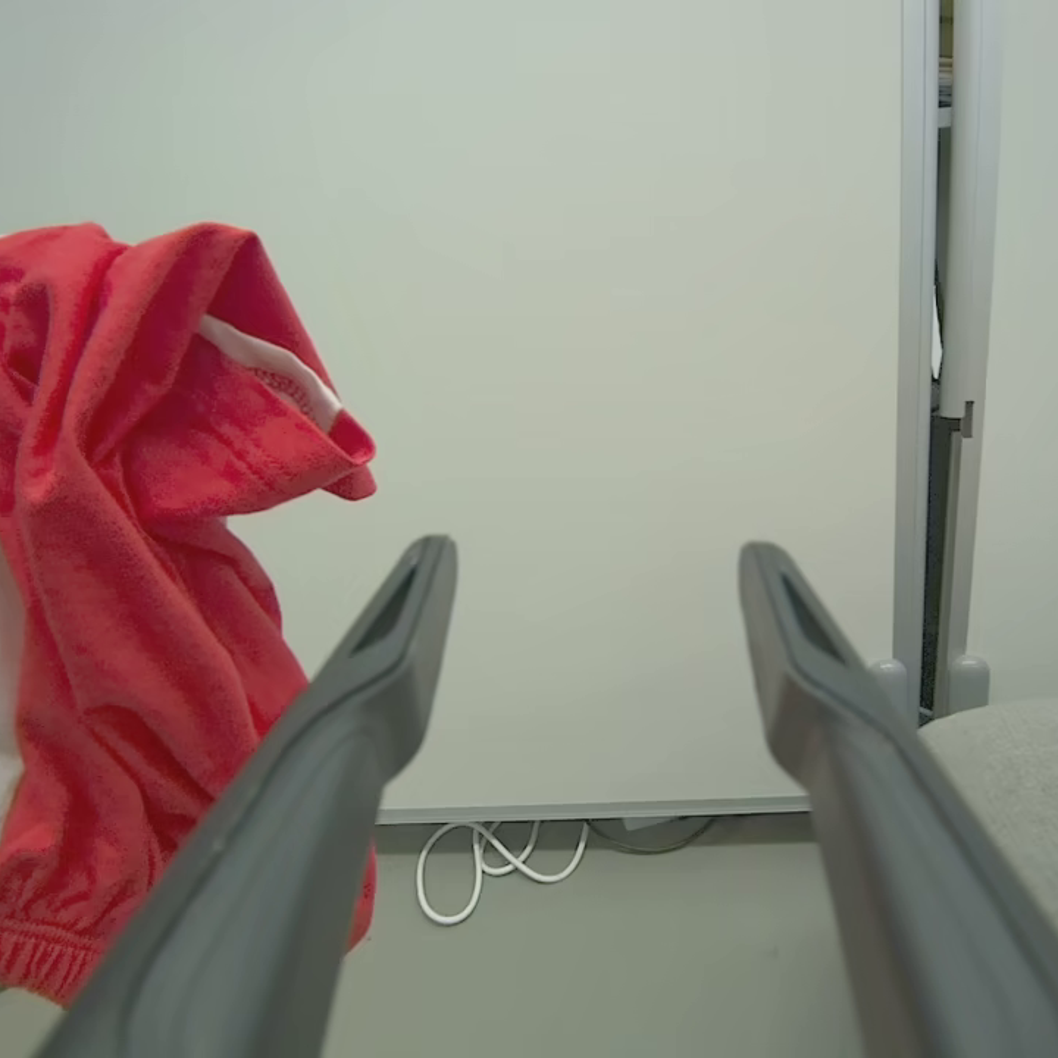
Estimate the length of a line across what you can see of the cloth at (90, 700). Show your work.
Actual span: about 17.7 cm
Edges: (45, 995), (162, 237)
Span in pixels = sqrt((162 - 45)^2 + (995 - 237)^2) = 767 px
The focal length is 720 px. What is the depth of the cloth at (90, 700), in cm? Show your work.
Depth = focal length * actual span / span in pixels = 720 * 17.7 / 767 = 16.6 cm
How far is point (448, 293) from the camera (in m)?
0.666
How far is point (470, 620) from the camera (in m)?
0.760
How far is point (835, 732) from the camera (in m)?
0.074
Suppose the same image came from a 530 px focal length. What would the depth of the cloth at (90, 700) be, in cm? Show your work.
Depth = focal length * actual span / span in pixels = 530 * 17.7 / 767 = 12.2 cm
